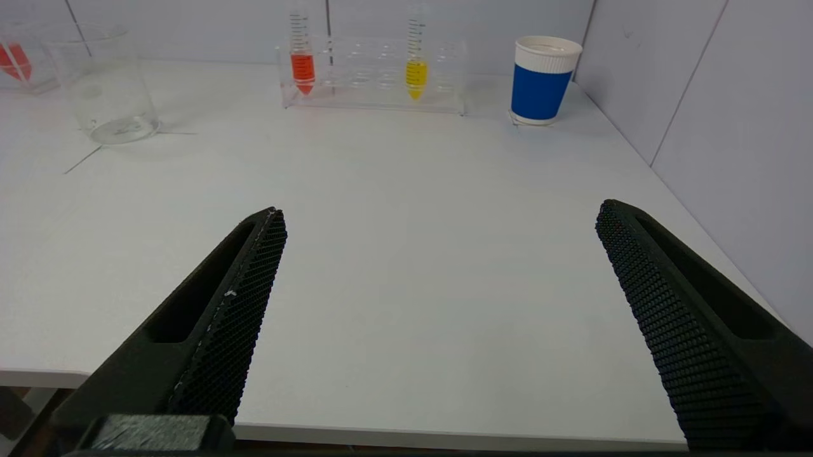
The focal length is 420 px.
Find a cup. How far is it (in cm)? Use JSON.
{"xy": [546, 58], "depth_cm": 46.0}
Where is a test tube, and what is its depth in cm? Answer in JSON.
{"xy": [297, 19], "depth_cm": 58.1}
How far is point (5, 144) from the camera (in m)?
0.432
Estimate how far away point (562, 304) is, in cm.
28.5
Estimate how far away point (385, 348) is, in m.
0.251
